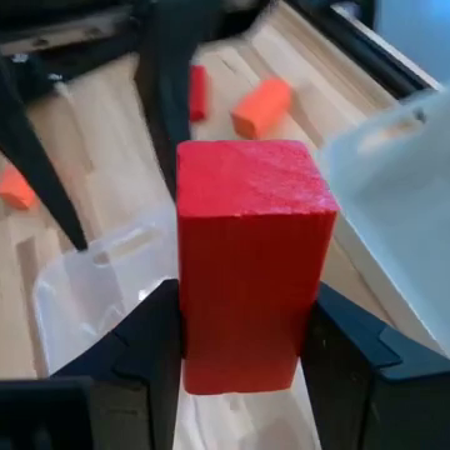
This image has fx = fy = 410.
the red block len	0.064m
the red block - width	0.029m
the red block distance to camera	0.078m
